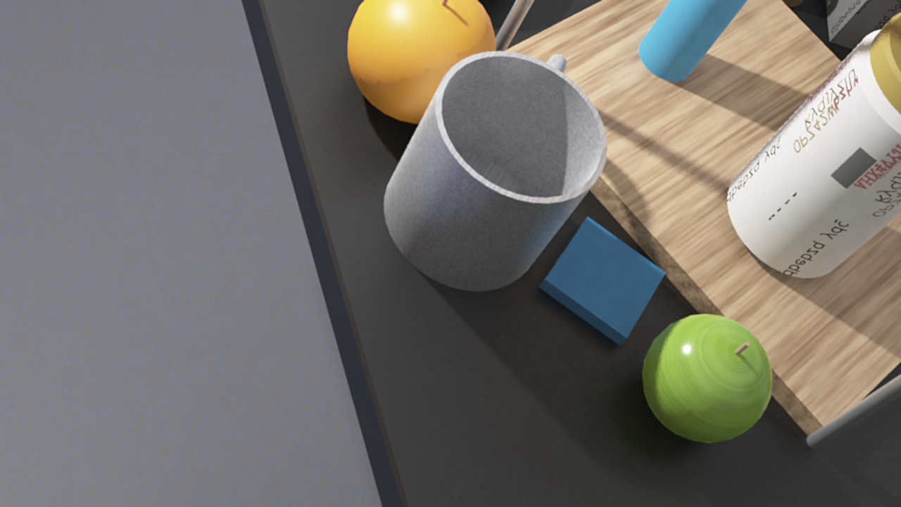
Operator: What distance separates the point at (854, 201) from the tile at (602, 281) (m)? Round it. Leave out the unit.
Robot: 0.13
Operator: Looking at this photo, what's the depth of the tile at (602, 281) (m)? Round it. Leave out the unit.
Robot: 0.65
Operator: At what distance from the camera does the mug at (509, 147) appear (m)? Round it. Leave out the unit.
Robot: 0.66
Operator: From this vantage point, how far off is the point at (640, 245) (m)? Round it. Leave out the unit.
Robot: 0.68
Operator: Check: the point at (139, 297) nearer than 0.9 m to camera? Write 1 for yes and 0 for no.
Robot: 0
